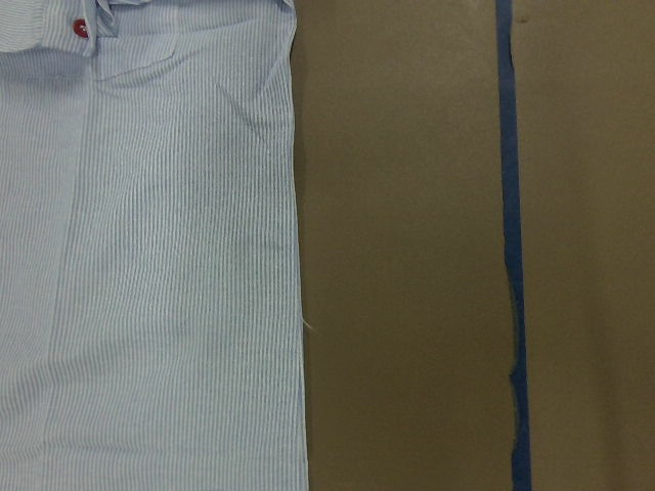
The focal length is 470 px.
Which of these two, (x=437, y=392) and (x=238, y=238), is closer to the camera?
(x=437, y=392)

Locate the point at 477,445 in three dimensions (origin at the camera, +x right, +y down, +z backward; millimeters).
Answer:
(81, 110, -258)

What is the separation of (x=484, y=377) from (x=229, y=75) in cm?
24.6

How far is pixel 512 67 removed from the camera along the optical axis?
29.3cm

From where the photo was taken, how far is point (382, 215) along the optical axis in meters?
0.287

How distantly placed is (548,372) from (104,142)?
1.017 feet

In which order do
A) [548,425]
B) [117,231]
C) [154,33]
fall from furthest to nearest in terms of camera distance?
[154,33], [117,231], [548,425]

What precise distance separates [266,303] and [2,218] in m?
0.191

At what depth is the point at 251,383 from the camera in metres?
0.277

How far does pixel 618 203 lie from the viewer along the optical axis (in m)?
0.271

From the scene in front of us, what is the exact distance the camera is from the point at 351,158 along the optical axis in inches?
11.66

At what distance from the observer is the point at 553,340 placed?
262 mm

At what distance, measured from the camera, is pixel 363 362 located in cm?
27.3

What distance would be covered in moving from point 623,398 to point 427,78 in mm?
216

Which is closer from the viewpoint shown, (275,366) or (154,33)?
(275,366)

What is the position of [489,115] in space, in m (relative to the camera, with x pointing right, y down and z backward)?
(0.098, -0.079, -0.289)

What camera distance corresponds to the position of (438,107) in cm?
29.4

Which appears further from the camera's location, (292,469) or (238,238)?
(238,238)

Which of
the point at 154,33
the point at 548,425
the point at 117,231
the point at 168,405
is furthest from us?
the point at 154,33

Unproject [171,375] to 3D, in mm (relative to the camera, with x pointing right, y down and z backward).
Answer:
(-94, 79, -283)

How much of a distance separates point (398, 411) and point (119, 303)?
182mm

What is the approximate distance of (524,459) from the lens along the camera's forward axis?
0.253 meters

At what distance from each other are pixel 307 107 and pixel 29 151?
194 millimetres
